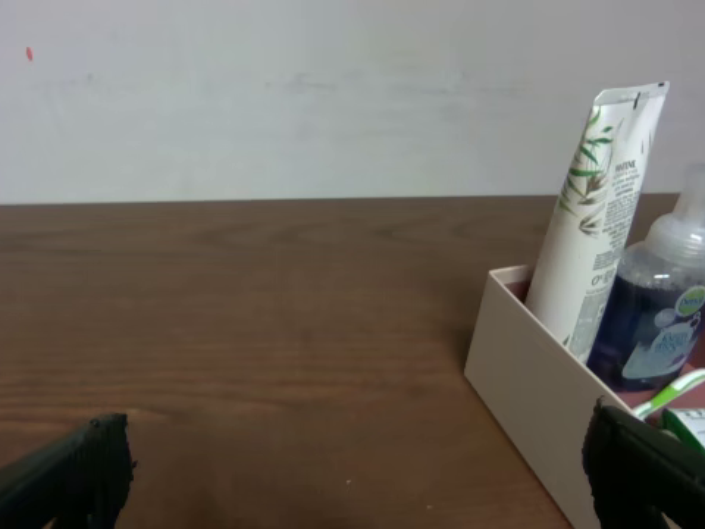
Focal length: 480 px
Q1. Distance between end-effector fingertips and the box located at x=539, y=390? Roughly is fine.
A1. Something like 8 in.

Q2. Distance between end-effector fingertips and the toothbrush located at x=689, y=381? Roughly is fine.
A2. Something like 15 in.

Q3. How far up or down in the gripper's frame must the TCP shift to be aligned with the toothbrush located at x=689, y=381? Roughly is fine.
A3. Move the gripper 6 in down.

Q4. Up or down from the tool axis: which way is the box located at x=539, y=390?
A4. Move the gripper down.

